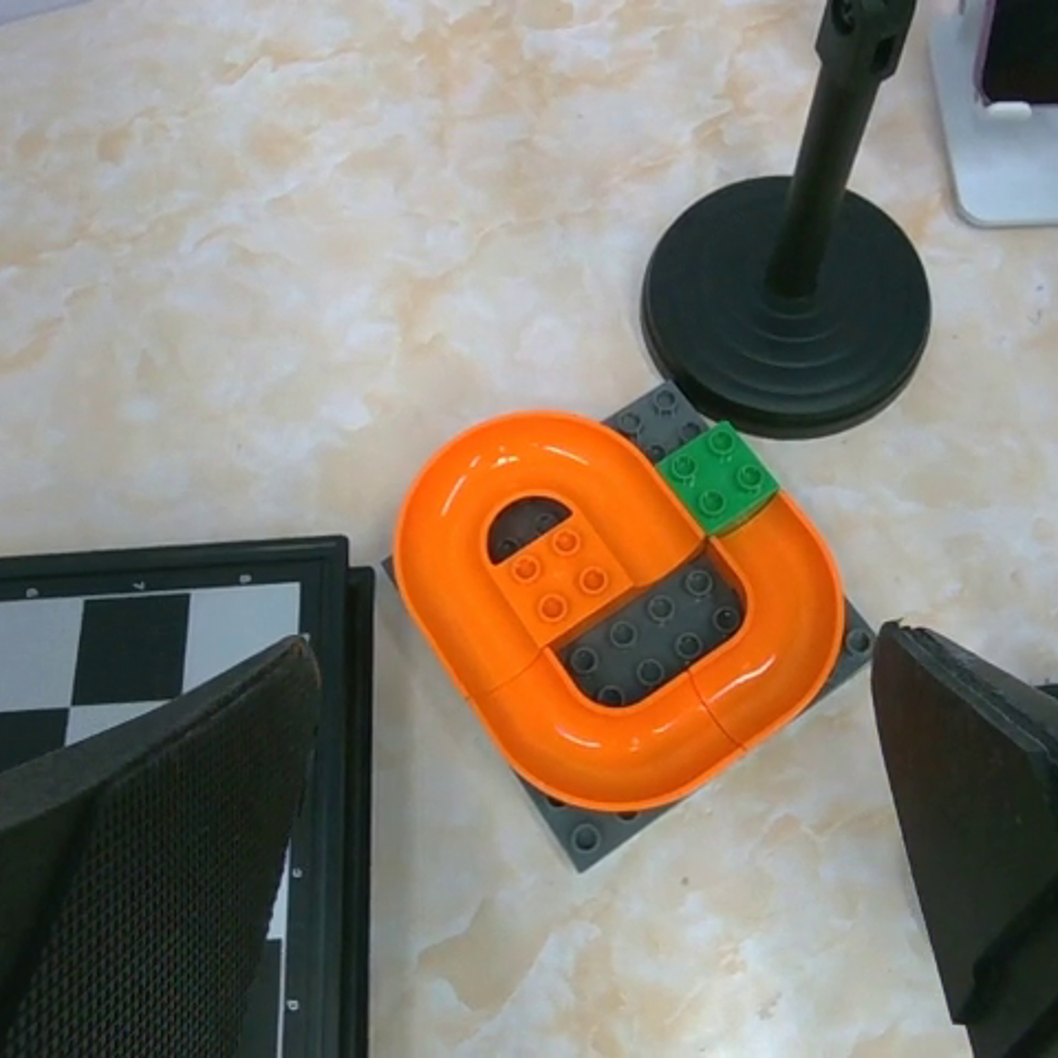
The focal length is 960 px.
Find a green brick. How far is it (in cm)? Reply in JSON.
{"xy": [719, 474], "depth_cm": 32.7}
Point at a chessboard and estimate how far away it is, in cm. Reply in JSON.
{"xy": [76, 662], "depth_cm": 30.1}
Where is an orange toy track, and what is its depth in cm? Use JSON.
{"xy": [616, 607], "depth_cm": 32.2}
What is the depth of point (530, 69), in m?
0.428
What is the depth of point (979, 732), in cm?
11.0
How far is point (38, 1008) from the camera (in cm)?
7.1
